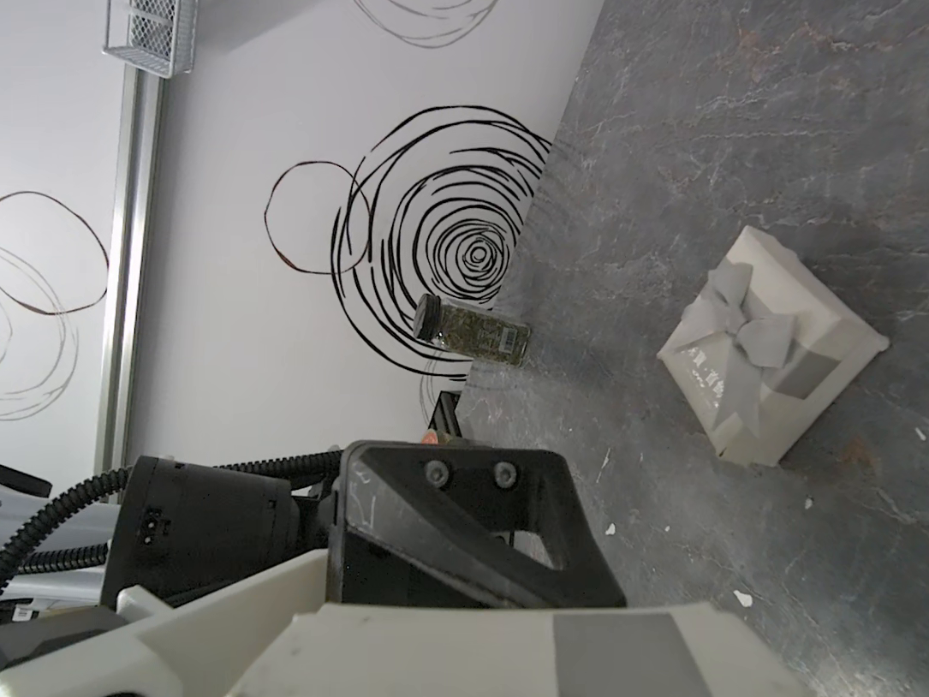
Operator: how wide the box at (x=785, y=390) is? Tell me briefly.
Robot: 7.2cm, roughly.
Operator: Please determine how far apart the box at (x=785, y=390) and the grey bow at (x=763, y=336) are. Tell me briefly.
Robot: approx 2.2cm
